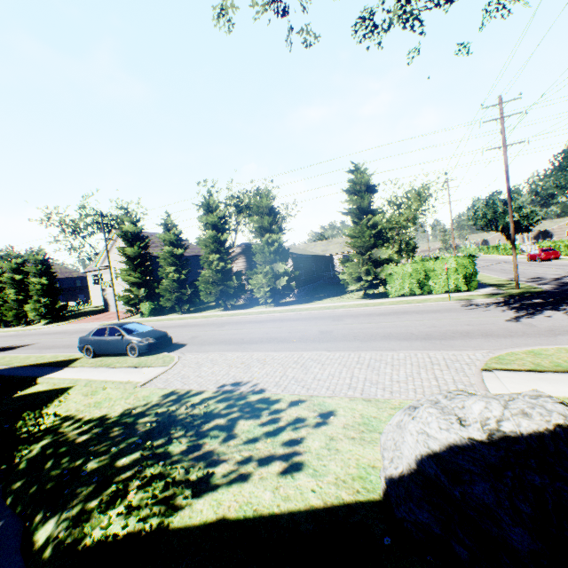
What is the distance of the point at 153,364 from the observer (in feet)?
39.1

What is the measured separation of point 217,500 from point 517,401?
4560mm

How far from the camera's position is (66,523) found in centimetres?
445

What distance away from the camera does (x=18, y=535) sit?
15.7 ft

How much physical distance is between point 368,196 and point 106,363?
67.8 ft

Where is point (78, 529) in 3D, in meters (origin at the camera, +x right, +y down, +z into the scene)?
(-3.11, 3.71, 4.30)

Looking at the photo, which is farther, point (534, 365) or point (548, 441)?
point (534, 365)

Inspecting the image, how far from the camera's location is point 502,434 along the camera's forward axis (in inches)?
137

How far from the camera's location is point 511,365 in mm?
7305

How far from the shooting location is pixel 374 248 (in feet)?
73.4

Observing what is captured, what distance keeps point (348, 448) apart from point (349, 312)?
13.6 meters

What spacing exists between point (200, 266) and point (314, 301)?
27.3 metres

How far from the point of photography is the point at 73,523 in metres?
4.41

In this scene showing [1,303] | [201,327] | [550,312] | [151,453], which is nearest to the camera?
[151,453]

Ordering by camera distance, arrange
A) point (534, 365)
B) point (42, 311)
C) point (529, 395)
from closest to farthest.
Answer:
point (529, 395) → point (534, 365) → point (42, 311)

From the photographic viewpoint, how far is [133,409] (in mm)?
7938

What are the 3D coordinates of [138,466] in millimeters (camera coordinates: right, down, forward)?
(-2692, 3384, 5270)

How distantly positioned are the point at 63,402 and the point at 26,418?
0.95 meters

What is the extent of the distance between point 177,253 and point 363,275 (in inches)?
746

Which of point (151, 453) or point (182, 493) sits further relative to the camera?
point (151, 453)

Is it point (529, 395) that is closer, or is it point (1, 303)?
point (529, 395)

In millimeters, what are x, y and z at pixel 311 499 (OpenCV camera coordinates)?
(402, 3093, 4082)

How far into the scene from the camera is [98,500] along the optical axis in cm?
467
